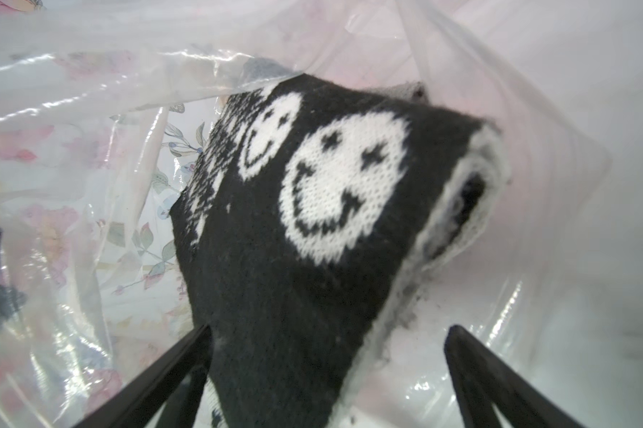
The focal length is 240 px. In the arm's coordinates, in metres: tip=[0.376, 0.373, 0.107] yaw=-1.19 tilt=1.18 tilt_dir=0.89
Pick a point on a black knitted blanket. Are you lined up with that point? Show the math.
Black knitted blanket: at (288, 258)
Where the gripper would land if lowered vertically: (441, 340)
Offset right in the picture ≈ -0.010 m
Offset up in the picture ≈ 0.031 m
Picture right, in the arm's axes = (cos(yaw), sin(yaw)) = (cos(-1.19), sin(-1.19)) = (0.372, -0.928)
Picture up, in the arm's axes = (-sin(yaw), cos(yaw)) = (0.928, 0.372)
Move = offset right · picture right + offset up · picture up = -0.010 · (0.372, -0.928) + 0.031 · (0.928, 0.372) = (0.025, 0.021) m
Goal = tip + move = (0.376, 0.373) + (0.025, 0.021) = (0.401, 0.394) m
Length of the move = √(0.025² + 0.021²) = 0.033 m
Lined up (within 0.02 m)? 0.033 ≥ 0.02, so no
